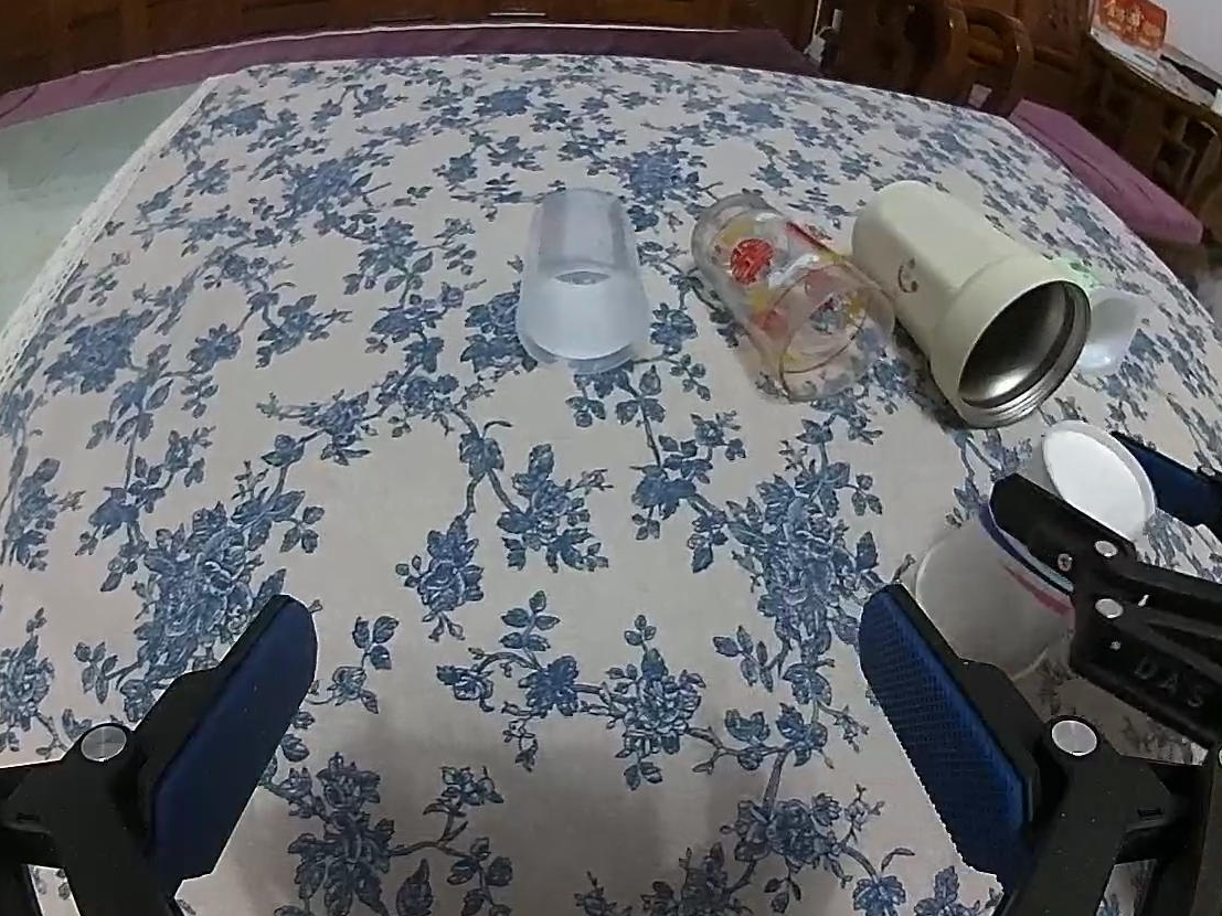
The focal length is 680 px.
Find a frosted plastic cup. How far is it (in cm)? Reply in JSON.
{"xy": [583, 291], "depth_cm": 30.3}
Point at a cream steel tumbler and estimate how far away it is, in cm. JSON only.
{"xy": [978, 302], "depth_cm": 27.3}
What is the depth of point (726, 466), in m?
0.285
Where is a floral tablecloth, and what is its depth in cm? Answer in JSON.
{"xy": [481, 496], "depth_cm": 26.4}
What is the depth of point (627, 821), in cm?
18.1
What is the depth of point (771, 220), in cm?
32.4
